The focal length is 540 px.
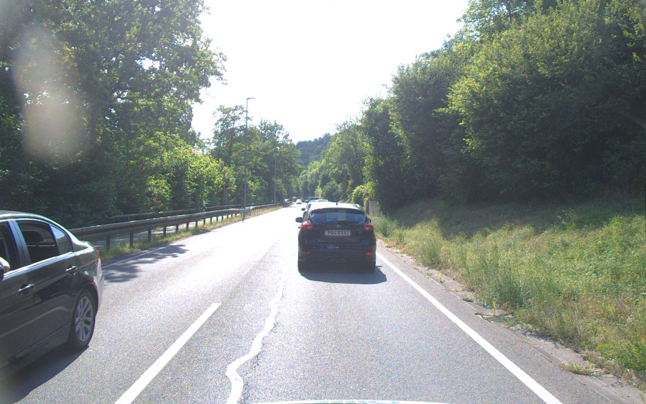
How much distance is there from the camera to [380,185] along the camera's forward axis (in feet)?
117

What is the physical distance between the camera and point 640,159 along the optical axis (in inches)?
524

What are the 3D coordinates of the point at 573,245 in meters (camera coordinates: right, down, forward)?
(4.90, 0.89, 10.87)

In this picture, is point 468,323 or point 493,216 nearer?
point 468,323

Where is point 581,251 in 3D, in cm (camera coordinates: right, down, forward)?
(470, 93, 1006)

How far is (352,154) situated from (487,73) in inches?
2177

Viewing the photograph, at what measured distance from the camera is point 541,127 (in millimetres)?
15580

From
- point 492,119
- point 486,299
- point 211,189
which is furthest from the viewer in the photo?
point 211,189

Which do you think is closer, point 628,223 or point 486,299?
point 486,299

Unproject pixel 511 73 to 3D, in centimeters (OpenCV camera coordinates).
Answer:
(574, -375, 1702)

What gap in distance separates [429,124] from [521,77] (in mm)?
8411

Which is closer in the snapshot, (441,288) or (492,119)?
(441,288)

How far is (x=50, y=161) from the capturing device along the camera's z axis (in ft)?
65.9

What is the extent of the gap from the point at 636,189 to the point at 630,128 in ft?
4.89

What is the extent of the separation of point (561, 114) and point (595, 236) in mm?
5873

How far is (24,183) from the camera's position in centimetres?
1715

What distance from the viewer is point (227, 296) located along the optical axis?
28.8ft

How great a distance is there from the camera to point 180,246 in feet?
58.1

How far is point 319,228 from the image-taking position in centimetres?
1166

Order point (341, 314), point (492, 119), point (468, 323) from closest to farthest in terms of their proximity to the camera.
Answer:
1. point (468, 323)
2. point (341, 314)
3. point (492, 119)

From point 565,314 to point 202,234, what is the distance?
62.9 ft

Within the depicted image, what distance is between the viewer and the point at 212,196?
48.9m

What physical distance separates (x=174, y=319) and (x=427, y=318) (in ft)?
11.0
